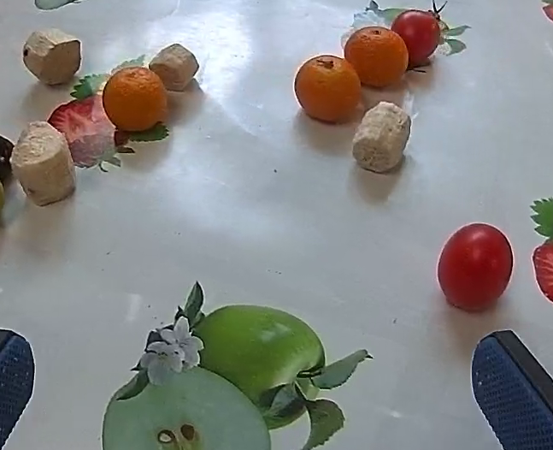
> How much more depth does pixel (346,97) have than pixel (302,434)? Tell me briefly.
by 86 mm
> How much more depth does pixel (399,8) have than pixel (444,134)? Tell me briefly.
by 83 mm
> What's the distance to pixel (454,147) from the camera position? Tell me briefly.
261 mm.
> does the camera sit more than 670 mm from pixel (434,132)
no
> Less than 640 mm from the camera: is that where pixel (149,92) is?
yes
